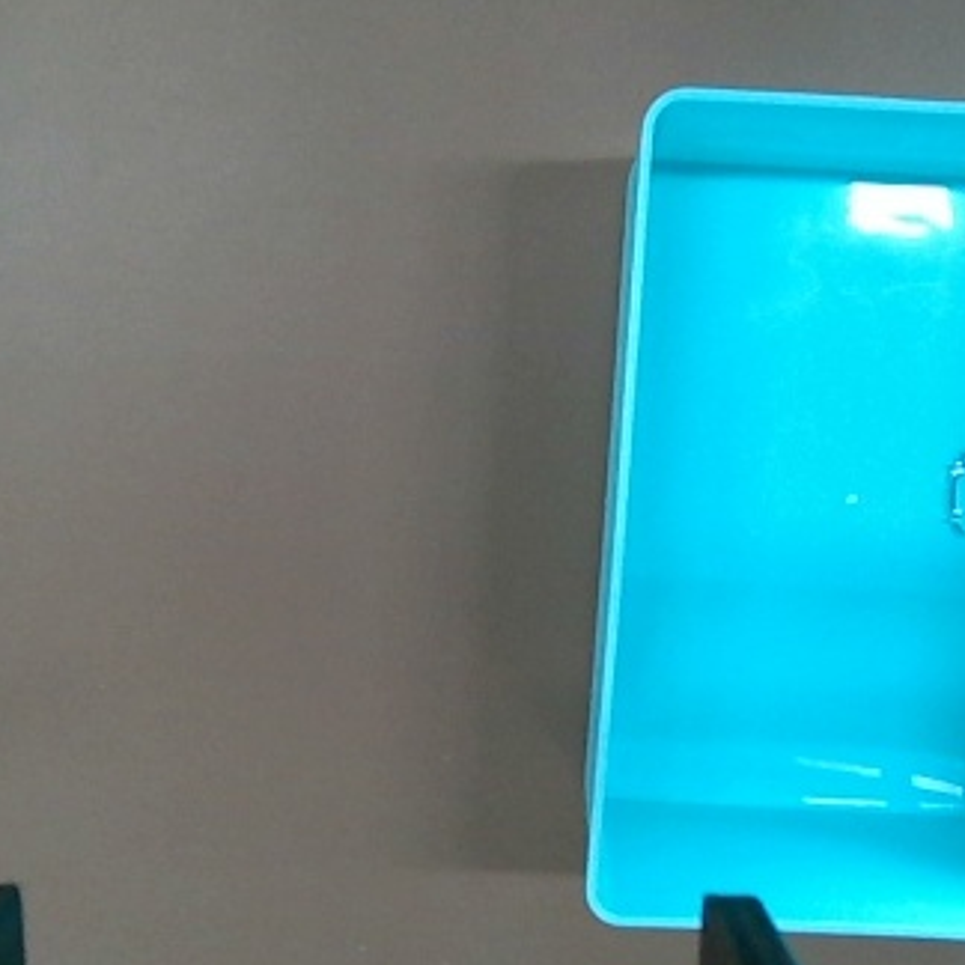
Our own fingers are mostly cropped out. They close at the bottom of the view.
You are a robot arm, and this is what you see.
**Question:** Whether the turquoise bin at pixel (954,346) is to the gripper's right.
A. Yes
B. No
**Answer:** A

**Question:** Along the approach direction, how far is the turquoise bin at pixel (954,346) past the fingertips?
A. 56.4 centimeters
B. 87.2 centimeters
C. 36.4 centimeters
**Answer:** C

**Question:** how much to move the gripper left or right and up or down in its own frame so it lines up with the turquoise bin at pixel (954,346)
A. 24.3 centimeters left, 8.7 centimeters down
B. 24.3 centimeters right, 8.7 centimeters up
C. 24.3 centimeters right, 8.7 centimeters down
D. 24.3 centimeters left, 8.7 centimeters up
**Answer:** B

